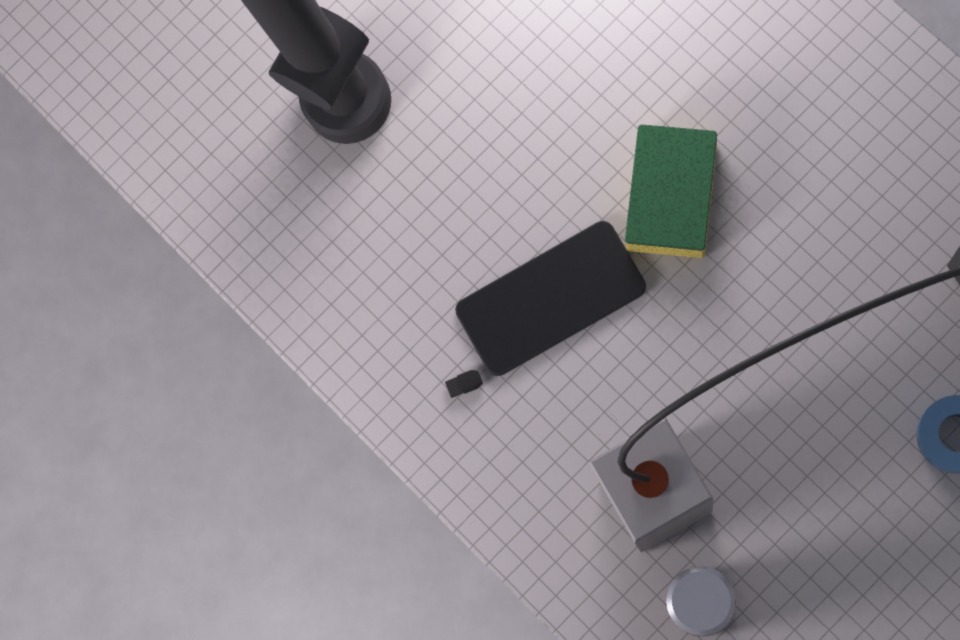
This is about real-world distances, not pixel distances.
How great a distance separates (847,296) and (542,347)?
0.266m

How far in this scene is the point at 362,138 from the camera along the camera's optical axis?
1591 mm

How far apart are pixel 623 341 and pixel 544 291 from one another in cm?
8.2

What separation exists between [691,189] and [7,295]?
1332mm

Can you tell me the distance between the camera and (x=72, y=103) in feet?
5.390

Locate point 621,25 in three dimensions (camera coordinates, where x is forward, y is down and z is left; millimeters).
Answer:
(1590, -265, -127)

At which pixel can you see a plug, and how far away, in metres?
(464, 383), 1.539 metres

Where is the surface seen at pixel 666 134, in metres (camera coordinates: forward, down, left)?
(1.530, -0.160, -0.161)

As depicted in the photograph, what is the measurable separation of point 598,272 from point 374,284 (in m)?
0.200

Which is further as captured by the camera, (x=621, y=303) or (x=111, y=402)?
(x=111, y=402)

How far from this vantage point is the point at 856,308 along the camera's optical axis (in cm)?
124.4

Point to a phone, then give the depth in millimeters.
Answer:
(550, 298), 1545 millimeters

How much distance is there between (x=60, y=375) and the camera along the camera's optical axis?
2502 millimetres

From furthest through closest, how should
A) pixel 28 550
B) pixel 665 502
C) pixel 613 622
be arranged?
pixel 28 550 → pixel 613 622 → pixel 665 502

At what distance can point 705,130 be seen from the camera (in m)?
1.527

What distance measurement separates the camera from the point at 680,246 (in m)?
1.511

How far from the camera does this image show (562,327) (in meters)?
1.539

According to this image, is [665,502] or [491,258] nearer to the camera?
[665,502]

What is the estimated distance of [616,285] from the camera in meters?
1.540
